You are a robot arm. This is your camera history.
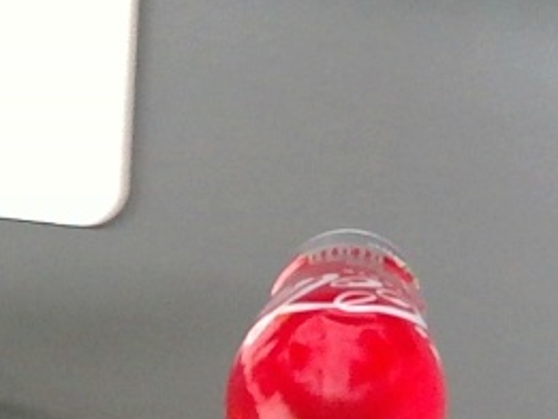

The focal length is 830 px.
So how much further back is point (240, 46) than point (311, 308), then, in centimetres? about 43.9 cm
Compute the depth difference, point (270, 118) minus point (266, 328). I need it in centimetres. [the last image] about 43.8 cm
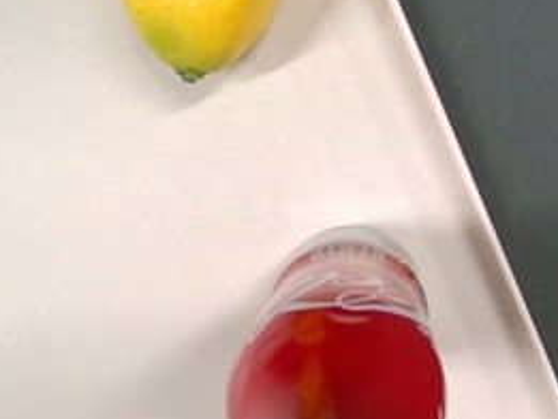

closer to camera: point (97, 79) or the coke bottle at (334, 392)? the coke bottle at (334, 392)
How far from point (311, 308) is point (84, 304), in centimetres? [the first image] about 50.0 cm
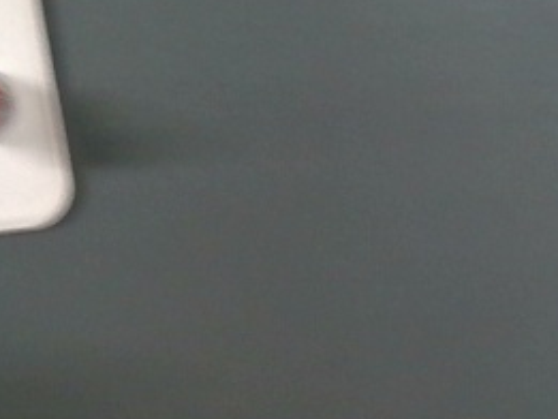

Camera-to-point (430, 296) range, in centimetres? about 64.4 cm
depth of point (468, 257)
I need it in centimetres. about 64.0 cm
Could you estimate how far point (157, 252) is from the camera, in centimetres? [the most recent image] about 64.1 cm
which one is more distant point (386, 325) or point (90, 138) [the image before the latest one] point (90, 138)
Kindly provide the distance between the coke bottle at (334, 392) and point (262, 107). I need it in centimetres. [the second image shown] about 15.1 cm
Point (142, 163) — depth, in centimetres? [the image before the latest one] about 29.4 cm
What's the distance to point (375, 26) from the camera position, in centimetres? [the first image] about 60.3 cm
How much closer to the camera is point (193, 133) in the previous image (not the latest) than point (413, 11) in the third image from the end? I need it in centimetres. 30.8 cm
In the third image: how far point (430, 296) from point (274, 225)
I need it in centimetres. about 13.5 cm
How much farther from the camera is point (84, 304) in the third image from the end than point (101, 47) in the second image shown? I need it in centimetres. 36.1 cm
